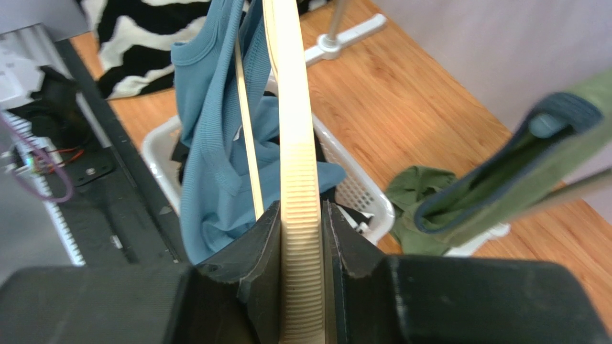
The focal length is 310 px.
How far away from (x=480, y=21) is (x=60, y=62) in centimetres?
88.5

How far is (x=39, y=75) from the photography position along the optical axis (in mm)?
444

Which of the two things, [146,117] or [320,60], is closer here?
[146,117]

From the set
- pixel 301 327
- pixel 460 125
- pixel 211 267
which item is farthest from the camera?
pixel 460 125

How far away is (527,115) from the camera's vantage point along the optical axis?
249 mm

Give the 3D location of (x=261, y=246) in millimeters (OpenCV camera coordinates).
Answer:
(-12, 22, 90)

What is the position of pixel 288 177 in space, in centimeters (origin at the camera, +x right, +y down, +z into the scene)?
(-0.6, 0.3, 12.8)

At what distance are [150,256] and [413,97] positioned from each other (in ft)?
2.079

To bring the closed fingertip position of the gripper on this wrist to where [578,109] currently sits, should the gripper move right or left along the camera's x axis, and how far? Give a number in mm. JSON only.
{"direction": "right", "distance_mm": 190}

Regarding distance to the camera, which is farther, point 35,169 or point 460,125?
point 460,125

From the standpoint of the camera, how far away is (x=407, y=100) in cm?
71.3

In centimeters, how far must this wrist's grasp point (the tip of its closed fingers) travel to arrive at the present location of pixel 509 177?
28.3

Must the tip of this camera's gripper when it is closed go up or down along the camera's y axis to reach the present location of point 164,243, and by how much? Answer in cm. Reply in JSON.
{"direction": "down", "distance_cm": 10.5}

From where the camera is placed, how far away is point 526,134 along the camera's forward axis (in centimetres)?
27.3

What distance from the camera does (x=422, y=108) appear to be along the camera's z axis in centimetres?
70.9

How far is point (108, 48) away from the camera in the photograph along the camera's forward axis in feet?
1.966

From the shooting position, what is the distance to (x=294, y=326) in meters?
0.110

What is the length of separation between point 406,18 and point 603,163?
52.8 centimetres

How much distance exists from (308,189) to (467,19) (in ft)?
2.392

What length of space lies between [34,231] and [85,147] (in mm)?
159

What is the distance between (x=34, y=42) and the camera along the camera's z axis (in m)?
0.648

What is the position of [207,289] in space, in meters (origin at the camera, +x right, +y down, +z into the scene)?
(-0.014, 0.017, 0.045)

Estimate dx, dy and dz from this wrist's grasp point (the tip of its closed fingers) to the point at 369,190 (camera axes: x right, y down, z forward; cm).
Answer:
(10.9, 1.5, 34.7)

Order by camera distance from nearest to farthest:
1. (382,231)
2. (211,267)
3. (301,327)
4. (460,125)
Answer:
(211,267) < (301,327) < (382,231) < (460,125)

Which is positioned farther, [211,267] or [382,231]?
[382,231]

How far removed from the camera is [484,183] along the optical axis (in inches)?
14.08

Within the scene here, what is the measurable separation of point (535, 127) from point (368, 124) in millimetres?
445
